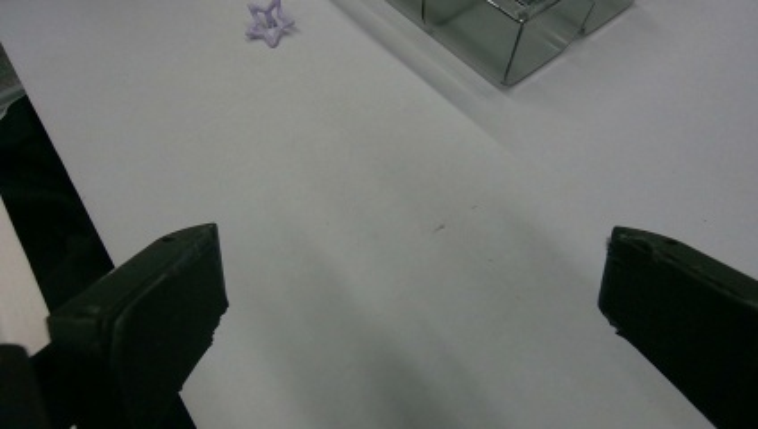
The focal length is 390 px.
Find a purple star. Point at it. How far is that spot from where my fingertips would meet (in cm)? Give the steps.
Where the fingertips would meet: pixel (408, 236), depth ≈ 11.2 cm
Purple star: pixel (269, 25), depth ≈ 23.6 cm
Ahead = object depth - fingertip depth = 23.6 - 11.2 = 12.4 cm
Right of the fingertips ≈ -7.5 cm
Down from the fingertips ≈ -12.1 cm
Distance = √(ahead² + right² + down²) = √(12.4² + (-7.5)² + (-12.1)²) = 18.9 cm
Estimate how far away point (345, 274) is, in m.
0.165
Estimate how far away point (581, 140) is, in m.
0.190
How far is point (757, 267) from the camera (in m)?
0.159
